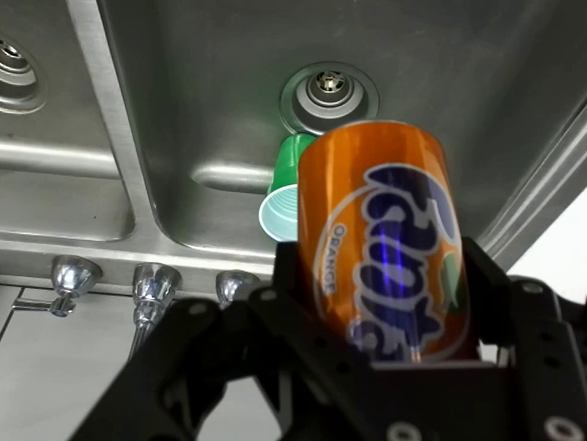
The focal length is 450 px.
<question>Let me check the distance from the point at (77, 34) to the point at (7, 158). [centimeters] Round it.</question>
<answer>~33 centimeters</answer>
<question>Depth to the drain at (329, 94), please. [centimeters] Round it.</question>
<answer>~54 centimeters</answer>
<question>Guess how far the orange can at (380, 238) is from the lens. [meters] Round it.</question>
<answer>~0.13 meters</answer>
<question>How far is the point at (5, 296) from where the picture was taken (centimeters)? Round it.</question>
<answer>~62 centimeters</answer>
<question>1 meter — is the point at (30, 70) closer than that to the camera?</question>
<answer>yes</answer>
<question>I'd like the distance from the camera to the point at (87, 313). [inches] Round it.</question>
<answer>~24 inches</answer>
